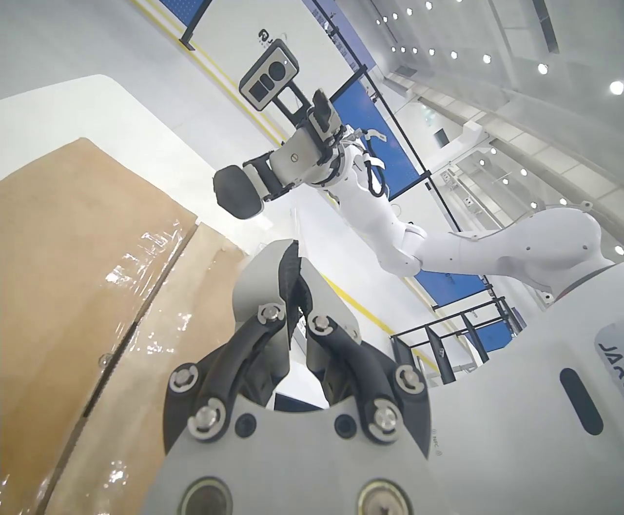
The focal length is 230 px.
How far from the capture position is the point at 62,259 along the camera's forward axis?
142 mm

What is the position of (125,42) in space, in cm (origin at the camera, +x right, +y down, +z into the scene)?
(-128.1, -162.3, 155.7)

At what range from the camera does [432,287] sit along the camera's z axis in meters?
4.033

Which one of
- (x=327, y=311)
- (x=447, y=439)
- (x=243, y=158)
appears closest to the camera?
(x=327, y=311)

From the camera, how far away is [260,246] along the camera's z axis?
59.2 cm

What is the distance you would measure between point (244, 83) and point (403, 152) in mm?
3035

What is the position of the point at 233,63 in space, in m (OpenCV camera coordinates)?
(-0.666, -2.029, 2.282)

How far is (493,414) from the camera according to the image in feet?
0.999

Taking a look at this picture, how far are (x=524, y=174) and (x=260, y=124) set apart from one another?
518.7 centimetres

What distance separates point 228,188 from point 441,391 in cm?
51.3

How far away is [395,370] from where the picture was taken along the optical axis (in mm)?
73

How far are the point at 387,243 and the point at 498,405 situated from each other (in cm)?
30.8

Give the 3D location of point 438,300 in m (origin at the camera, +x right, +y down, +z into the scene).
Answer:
(2.571, 0.707, 4.223)

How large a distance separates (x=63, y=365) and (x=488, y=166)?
672.4cm

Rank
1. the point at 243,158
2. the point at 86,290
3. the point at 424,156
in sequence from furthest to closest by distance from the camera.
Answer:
the point at 424,156 > the point at 243,158 > the point at 86,290

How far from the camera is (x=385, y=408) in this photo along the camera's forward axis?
6.0 cm

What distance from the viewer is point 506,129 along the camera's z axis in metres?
4.314

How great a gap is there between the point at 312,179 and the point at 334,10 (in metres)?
4.970

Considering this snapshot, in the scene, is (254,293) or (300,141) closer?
(254,293)

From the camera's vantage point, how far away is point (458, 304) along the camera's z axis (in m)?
4.126

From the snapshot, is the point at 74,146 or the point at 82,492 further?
the point at 74,146

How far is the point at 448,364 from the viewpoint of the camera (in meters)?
2.039

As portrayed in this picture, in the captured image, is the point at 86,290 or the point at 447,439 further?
the point at 447,439
